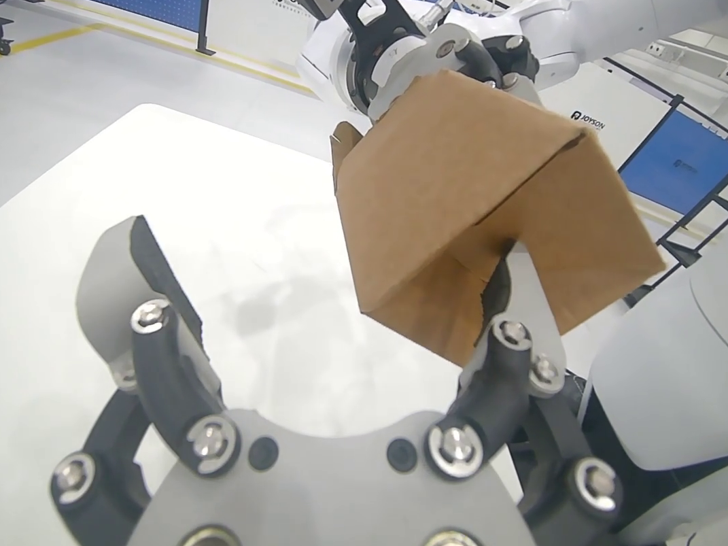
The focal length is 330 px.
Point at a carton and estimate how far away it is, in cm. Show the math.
Position in the image: (464, 201)
Endpoints: (354, 283), (600, 144)
Span in pixels = sqrt((600 - 354)^2 + (283 - 144)^2) = 283 px
Physical span ≈ 7.9 cm
Depth = focal length * physical span / span in pixels = 330 * 7.9 / 283 = 9.2 cm
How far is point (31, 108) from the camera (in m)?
1.466
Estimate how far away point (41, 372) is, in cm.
24.3
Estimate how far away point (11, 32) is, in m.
1.993
